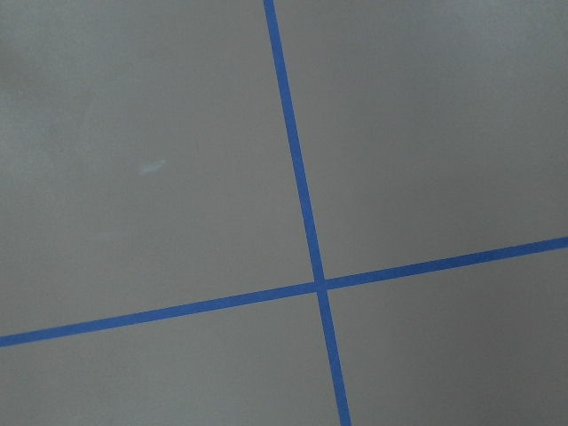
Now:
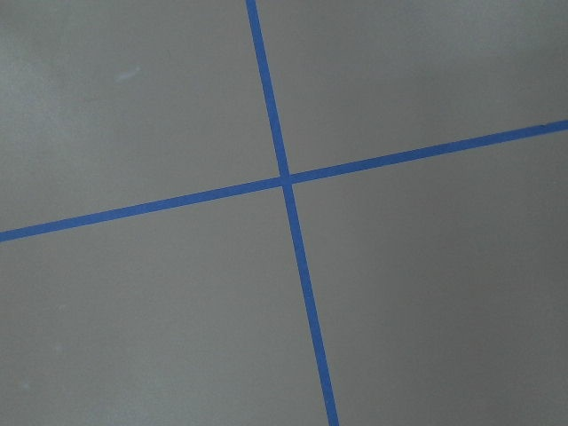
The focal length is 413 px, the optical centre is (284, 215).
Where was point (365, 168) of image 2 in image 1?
[406, 274]
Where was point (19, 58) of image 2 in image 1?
[36, 146]
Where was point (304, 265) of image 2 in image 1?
[340, 378]
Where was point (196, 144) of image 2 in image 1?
[225, 244]
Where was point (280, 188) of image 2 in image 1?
[315, 294]
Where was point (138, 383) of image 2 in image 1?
out of view
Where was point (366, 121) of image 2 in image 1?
[408, 223]
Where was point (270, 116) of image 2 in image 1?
[304, 216]
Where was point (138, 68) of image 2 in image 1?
[164, 161]
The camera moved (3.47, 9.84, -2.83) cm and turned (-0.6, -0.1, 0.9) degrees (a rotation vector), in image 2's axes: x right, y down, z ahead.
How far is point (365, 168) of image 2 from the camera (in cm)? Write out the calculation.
In image 1: (406, 274)
Lens distortion: small
Without the rotation = (406, 274) rotated by (0.6, 0.1, -0.9) degrees = (407, 268)
Disparity in y = 268 - 168 = 100 px
Pixels from centre = 268 - 215 = 53 px
Depth = (focal length * move down - pixels from centre * move ahead) / disparity = (413 * 9.84 - 53 * (-2.83)) / 100 = (4063.92 - (-149.99)) / 100 = 4213.91 / 100 = 42.1 cm
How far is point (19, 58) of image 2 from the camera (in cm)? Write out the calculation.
In image 1: (36, 146)
Lens distortion: small
Without the rotation = (36, 146) rotated by (0.6, 0.1, -0.9) degrees = (35, 146)
Disparity in y = 146 - 58 = 88 px
Pixels from centre = 146 - 215 = -69 px
Depth = (focal length * move down - pixels from centre * move ahead) / disparity = (413 * 9.84 - (-69) * (-2.83)) / 88 = (4063.92 - 195.27) / 88 = 3868.65 / 88 = 44.0 cm
